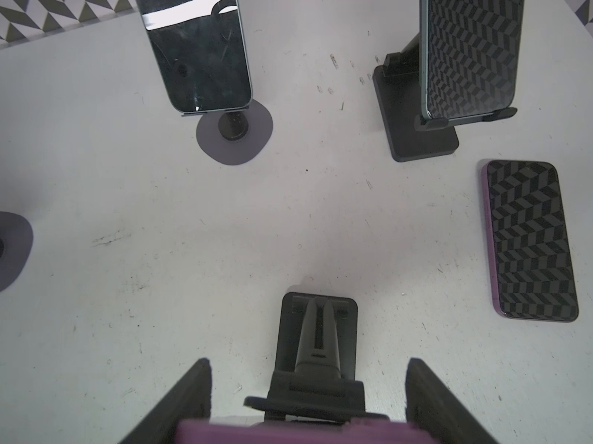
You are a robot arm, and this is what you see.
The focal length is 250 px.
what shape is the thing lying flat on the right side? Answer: It's a rectangle with rounded corners.
How far is the spot at [400, 259] from me, looking through this camera? Answer: ~9.2 inches
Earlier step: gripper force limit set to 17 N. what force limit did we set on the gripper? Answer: The gripper force limit was set to 17 N.
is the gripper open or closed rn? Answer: It's open, with a wide gap between the two fingers.
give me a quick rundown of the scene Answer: The wrist cam is looking down at a pale, scuffed tabletop with several dark device stands on it. Two of the stands near the top hold phone-like devices, and another phone-like device with a purple edge lies flat on the right. A black stand sits near the bottom between the gripper fingers, and part of a round grey base shows at the left edge.
